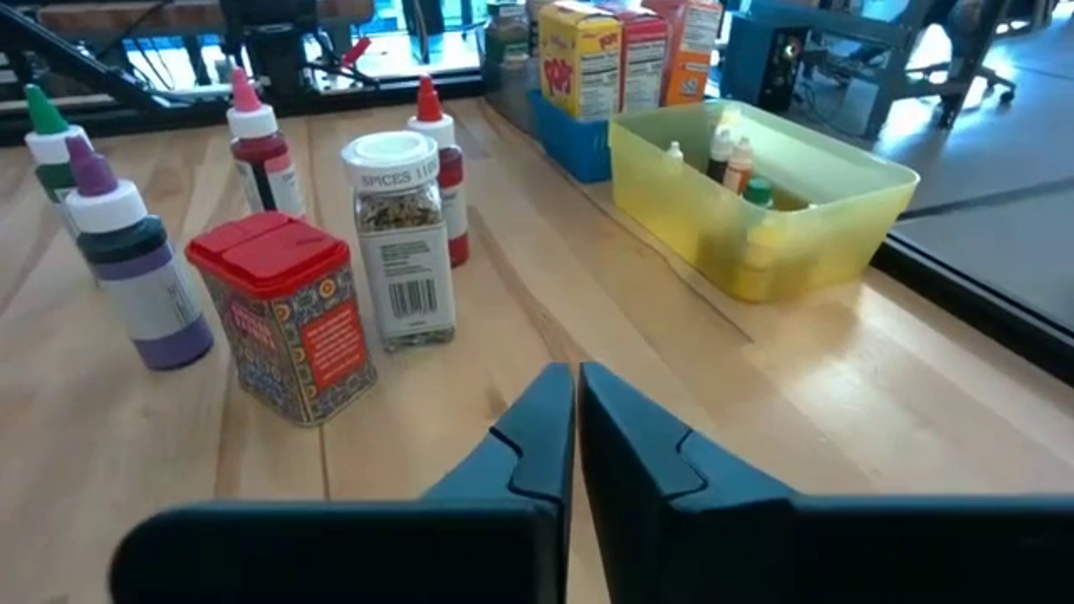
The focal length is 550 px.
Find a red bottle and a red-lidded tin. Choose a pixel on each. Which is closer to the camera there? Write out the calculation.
Red bottle: at (430, 116), depth ≈ 31.9 cm
Red-lidded tin: at (271, 260), depth ≈ 22.4 cm
Compare the depths: 22.4 < 31.9
Closer to the camera: red-lidded tin
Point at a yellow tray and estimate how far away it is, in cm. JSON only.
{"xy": [769, 254], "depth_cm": 31.3}
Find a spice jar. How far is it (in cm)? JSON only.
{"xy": [390, 158], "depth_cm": 24.4}
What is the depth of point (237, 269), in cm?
22.1
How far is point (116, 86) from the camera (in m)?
0.562
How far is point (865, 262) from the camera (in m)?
0.350
